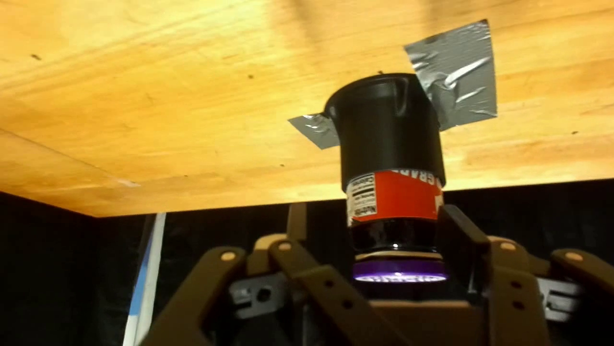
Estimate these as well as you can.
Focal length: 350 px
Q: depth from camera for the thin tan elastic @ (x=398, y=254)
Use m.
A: The depth is 0.228 metres.
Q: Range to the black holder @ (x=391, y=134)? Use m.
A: Its depth is about 0.255 metres.
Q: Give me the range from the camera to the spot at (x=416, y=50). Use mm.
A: Its depth is about 231 millimetres.
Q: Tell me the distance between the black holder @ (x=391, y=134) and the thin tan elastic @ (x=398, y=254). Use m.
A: I'd say 0.085 metres.
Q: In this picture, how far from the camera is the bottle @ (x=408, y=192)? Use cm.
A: I'd estimate 24.0 centimetres.
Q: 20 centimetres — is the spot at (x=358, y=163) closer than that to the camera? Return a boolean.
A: false
